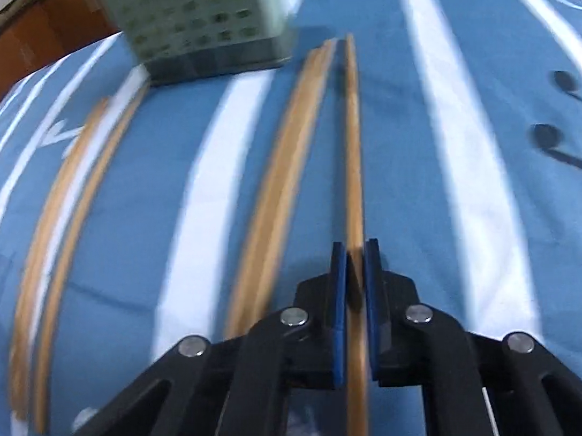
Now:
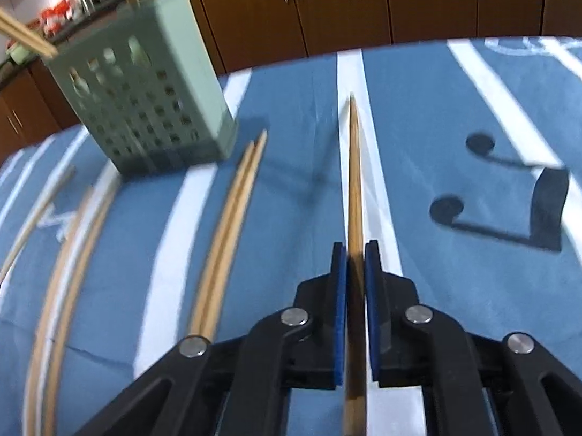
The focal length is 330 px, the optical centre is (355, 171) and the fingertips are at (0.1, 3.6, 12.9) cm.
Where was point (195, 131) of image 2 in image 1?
[252, 27]
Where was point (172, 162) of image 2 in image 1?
[218, 64]
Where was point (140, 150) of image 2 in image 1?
[179, 48]
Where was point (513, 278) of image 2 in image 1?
out of view
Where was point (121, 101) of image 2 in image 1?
out of view
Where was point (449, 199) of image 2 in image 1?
[548, 127]
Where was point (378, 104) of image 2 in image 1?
[459, 27]
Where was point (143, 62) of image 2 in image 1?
out of view
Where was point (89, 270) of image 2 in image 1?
[101, 189]
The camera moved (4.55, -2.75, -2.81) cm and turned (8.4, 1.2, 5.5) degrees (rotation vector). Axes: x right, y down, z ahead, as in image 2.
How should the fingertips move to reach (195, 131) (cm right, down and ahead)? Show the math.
Same point in image 1: (252, 27)
Lens distortion: too large to triangulate
Depth by eye ≈ 23.3 cm
Right of the camera ≈ -12.4 cm
Down from the camera ≈ -3.1 cm
From the fingertips = (right, down, depth) - fingertips = (-12.4, -3.1, 23.3) - (0.1, 3.6, 12.9) = (-12.5, -6.7, 10.4) cm
If I closed now, would that point be between the fingertips? no
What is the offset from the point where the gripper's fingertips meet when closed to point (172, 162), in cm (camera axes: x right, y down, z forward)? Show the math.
Same point in image 1: (218, 64)
Lens distortion: too large to triangulate
Depth by eye ≈ 25.1 cm
Right of the camera ≈ -15.6 cm
Down from the camera ≈ -0.8 cm
From the fingertips = (right, down, depth) - fingertips = (-15.6, -0.8, 25.1) - (0.1, 3.6, 12.9) = (-15.7, -4.4, 12.2) cm
If I closed now, would that point be between the fingertips? no
